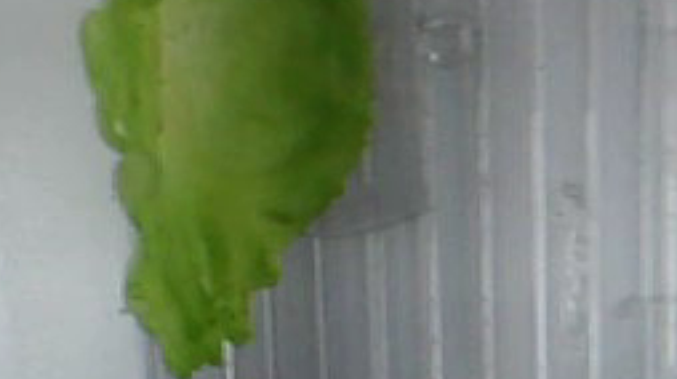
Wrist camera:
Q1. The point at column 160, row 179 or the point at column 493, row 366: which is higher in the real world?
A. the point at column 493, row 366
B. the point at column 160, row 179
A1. B. the point at column 160, row 179

